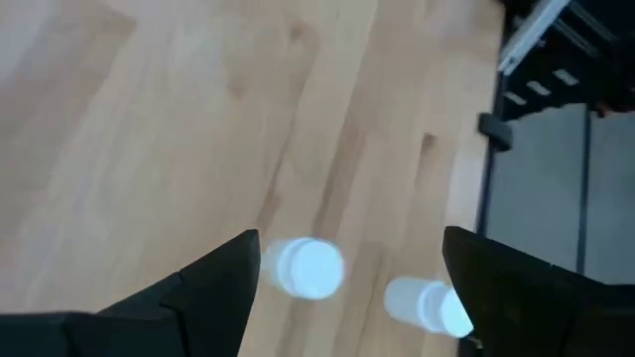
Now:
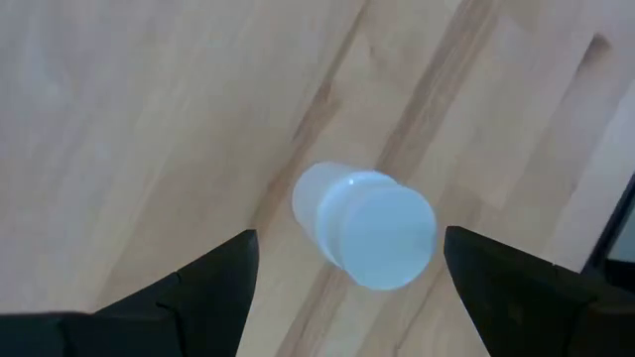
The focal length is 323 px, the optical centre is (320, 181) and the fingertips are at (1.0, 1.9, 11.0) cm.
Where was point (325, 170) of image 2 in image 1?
[278, 243]
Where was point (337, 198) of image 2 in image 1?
[288, 252]
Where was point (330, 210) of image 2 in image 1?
[286, 261]
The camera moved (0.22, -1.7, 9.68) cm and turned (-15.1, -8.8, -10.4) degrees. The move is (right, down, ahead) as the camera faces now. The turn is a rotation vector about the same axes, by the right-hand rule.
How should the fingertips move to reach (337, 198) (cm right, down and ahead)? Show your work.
In image 1: (288, 252)
Lens distortion: small
With the camera's turn undone = (288, 252) rotated by (15.1, 8.8, 10.4) degrees = (334, 164)
Parallax in y = 164 − 198 = -34 px
Pixels from centre = 164 − 181 = -17 px
Depth = (focal length × move down − pixels from centre × move ahead) / parallax = (323 × (-1.7) − (-17) × 9.68) / (-34) = (-549.1 − (-164.56)) / (-34) = -384.54 / (-34) = 11.3 cm
Right of the camera = (x − centre x) × depth / focal length = (337 − 320) × 11.3 / 323 = 0.6 cm
Down from the camera = (y − centre y) × depth / focal length = (198 − 181) × 11.3 / 323 = 0.6 cm
From the fingertips = (right, down, depth) − fingertips = (0.6, 0.6, 11.3) − (1.0, 1.9, 11.0) = (-0.4, -1.3, 0.3) cm
Between the fingers? maybe
